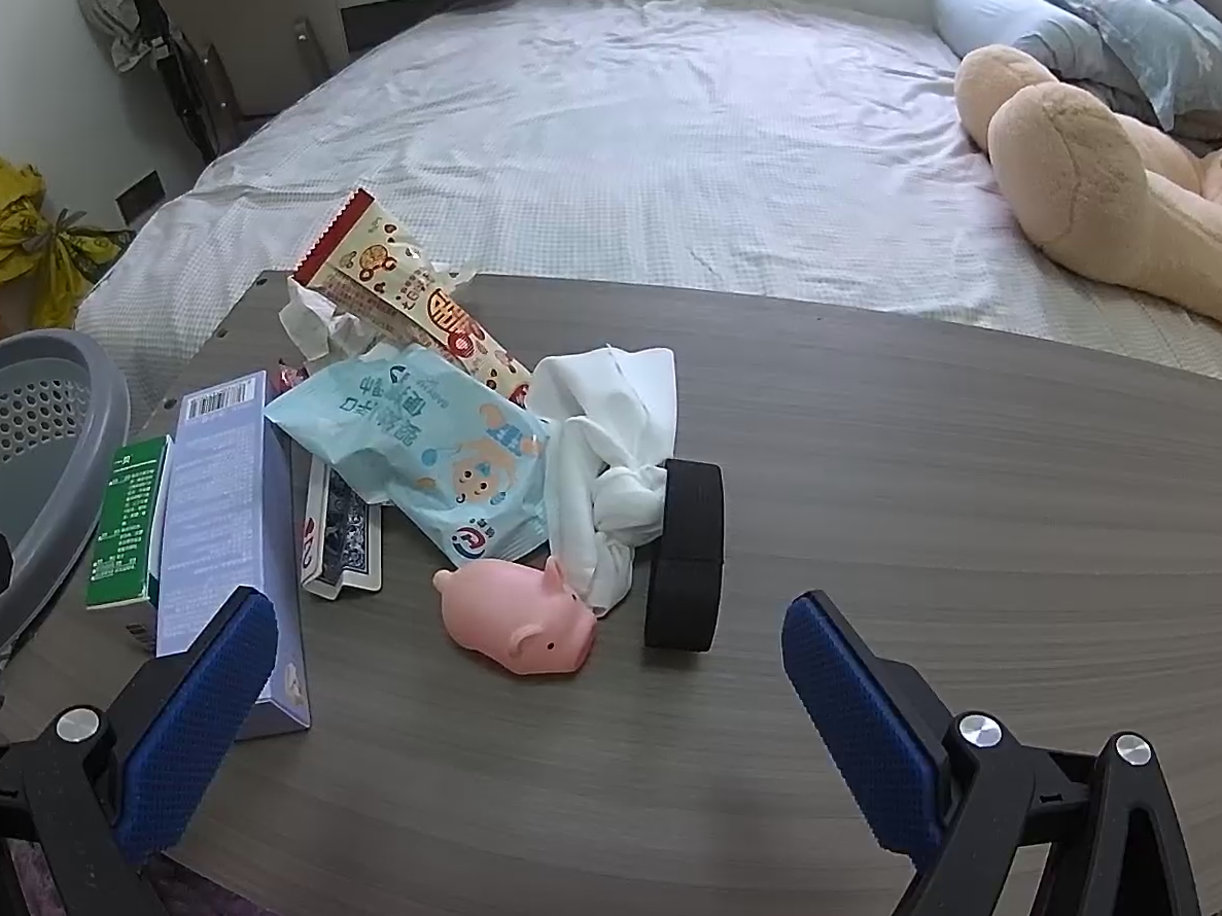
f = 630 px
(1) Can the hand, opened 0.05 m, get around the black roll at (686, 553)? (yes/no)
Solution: yes
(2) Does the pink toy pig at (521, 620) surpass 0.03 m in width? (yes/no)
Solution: yes
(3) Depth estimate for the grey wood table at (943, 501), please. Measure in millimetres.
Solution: approx. 210 mm
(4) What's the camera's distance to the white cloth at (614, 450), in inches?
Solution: approx. 8.2 in
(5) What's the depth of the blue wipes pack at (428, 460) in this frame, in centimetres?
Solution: approx. 21.3 cm
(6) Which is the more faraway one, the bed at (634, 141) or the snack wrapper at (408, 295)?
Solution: the bed
